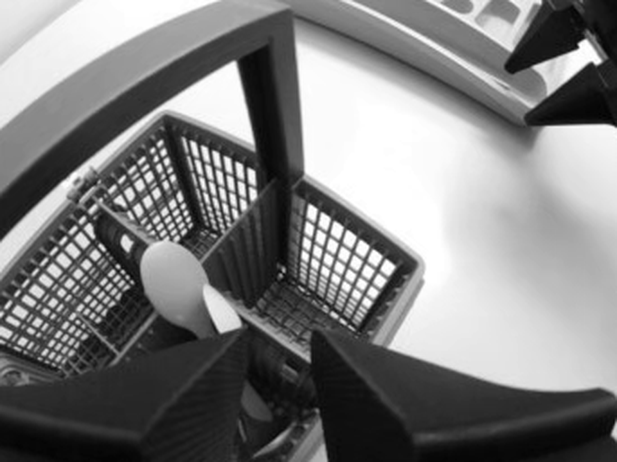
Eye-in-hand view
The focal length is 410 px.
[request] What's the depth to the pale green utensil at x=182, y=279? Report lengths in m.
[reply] 0.142
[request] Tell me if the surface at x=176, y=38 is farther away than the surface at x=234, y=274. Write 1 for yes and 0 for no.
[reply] 0
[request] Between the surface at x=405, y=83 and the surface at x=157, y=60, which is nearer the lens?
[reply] surface at x=157, y=60
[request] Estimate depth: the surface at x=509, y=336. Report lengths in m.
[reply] 0.268
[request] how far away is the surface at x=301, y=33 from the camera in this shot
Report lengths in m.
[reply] 0.418
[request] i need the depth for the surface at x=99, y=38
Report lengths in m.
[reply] 0.412
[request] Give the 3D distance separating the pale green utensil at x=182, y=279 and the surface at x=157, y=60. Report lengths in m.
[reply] 0.086
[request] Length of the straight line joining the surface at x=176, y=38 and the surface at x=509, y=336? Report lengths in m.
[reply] 0.285
